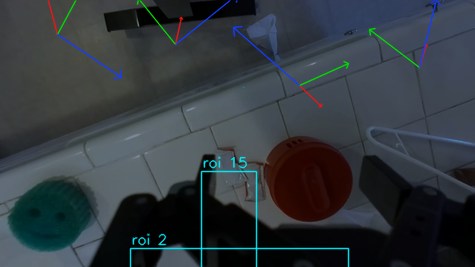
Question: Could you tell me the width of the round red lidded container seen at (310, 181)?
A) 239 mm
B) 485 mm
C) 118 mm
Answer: C

